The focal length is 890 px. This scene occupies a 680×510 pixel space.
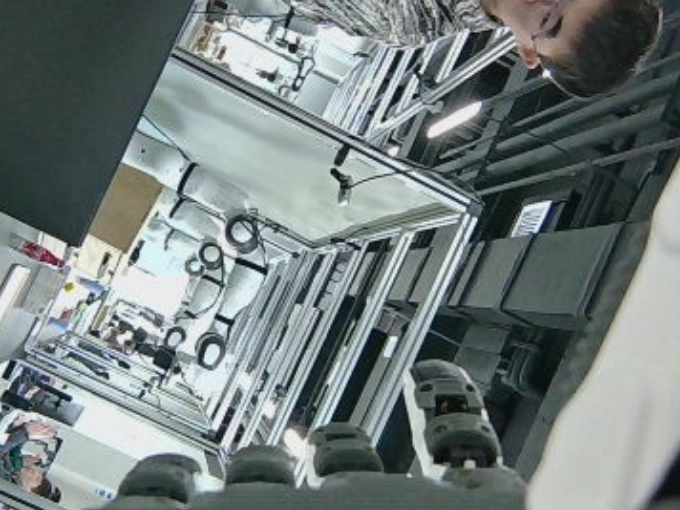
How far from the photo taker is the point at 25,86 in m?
0.705

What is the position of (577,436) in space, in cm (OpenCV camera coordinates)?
(2.8, 2.2, 10.9)

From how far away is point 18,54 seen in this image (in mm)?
702

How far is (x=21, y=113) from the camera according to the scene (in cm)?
70.8

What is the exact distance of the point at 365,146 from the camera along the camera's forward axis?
2298 millimetres

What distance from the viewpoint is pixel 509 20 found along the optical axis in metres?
1.551

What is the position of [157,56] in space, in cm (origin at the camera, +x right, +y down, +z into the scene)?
(-14.9, -16.3, 71.4)

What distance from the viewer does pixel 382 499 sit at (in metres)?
0.119

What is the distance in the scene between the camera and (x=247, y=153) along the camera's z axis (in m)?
2.896

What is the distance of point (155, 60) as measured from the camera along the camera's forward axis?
714 mm

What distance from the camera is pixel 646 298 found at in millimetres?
111

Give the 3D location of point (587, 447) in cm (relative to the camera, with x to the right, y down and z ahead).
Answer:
(2.9, 2.3, 10.7)
